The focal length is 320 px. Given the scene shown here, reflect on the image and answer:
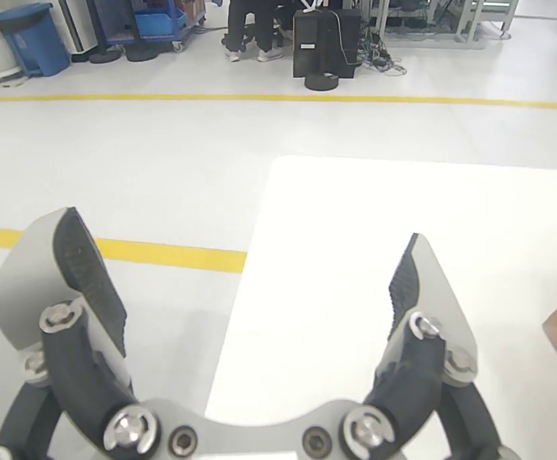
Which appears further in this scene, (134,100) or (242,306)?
(134,100)

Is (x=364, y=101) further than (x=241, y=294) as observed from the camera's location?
Yes

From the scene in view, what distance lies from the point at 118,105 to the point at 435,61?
2.645m

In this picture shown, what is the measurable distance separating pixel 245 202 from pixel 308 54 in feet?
5.315

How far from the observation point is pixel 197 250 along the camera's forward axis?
124.3 cm

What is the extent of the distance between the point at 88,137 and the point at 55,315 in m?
2.214

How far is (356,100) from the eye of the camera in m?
2.239

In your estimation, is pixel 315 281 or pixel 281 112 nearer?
pixel 315 281

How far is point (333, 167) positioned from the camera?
23.19 inches

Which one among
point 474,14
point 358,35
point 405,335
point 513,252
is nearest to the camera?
point 405,335

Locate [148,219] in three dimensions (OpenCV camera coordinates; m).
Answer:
(-0.573, -0.044, 1.382)

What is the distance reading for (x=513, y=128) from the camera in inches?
76.56

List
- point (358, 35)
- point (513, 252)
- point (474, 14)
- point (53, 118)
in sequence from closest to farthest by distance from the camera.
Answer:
point (513, 252), point (53, 118), point (358, 35), point (474, 14)

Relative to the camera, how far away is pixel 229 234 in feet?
4.346

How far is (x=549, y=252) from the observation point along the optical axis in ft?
1.443

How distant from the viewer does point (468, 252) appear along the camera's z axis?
0.444 metres

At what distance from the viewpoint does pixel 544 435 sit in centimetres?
28.7

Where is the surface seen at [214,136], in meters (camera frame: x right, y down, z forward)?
(-0.383, -0.564, 1.897)

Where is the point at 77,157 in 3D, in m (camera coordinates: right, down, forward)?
(-1.144, -0.414, 1.729)

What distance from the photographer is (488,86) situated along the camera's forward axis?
2.376 meters

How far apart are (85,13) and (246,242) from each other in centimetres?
313.4

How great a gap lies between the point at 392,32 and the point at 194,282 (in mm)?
3567

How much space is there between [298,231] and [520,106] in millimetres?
2465
